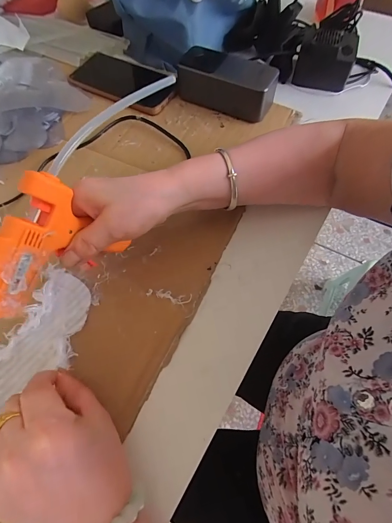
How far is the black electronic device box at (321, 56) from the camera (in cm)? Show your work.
Opposite edges: (332, 29), (320, 90)
Physical size ≈ 8.9 cm
Size in the image = √((332 − 320)² + (90 − 29)²) = 62 px
Focal length ≈ 300 px
Distance from the camera = focal length × physical size / size in the image = 300 × 8.9 / 62 = 43.1 cm
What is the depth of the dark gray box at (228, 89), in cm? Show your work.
Opposite edges: (177, 70), (274, 96)
Physical size ≈ 13.8 cm
Size in the image = √((274 − 177)² + (96 − 70)²) = 100 px
Distance from the camera = focal length × physical size / size in the image = 300 × 13.8 / 100 = 41.4 cm
